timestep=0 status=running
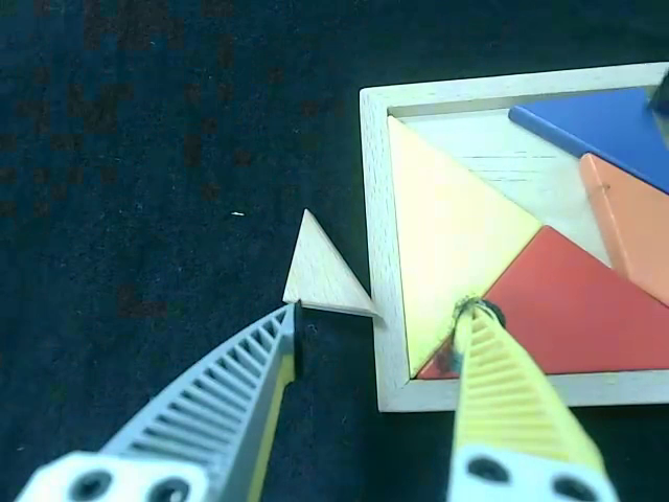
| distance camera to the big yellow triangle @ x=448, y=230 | 163 millimeters |
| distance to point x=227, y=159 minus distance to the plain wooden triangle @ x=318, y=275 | 28 millimeters |
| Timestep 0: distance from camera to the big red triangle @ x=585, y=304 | 150 millimeters |
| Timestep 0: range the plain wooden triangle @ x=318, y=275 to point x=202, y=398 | 71 millimeters |
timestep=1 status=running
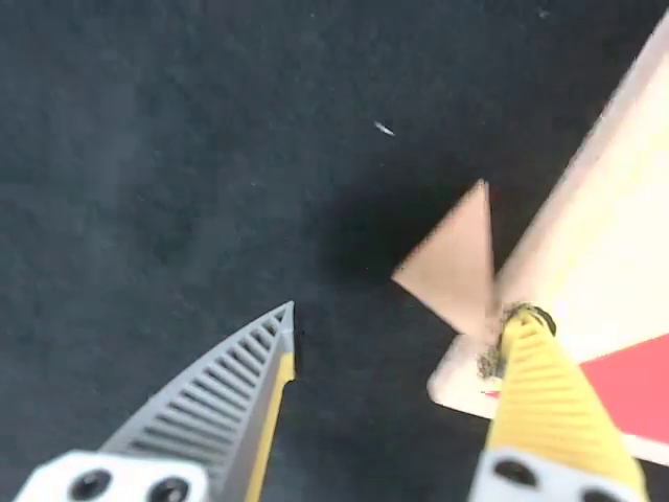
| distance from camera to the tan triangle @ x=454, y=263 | 122 millimeters |
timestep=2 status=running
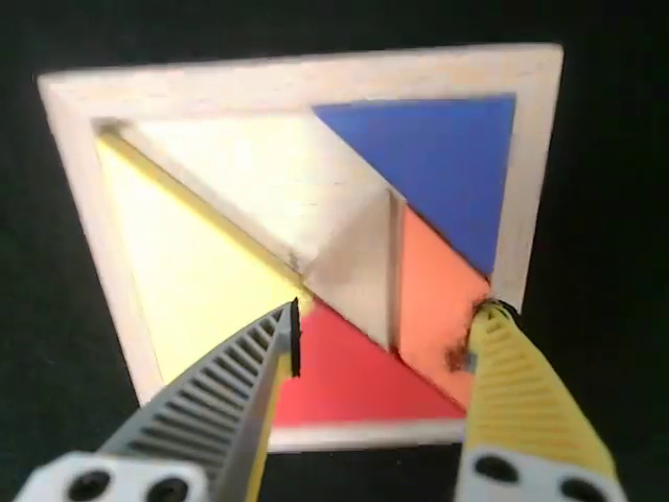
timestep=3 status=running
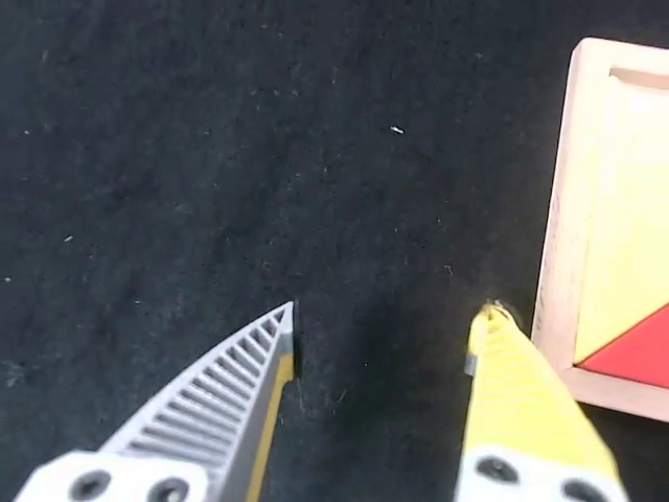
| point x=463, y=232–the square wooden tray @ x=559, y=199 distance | 31 millimeters |
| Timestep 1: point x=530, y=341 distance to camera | 108 millimeters |
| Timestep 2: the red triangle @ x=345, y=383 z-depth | 146 millimeters |
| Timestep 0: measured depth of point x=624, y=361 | 143 millimeters |
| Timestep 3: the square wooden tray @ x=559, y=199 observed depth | 151 millimeters |
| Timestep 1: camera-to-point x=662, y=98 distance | 106 millimeters |
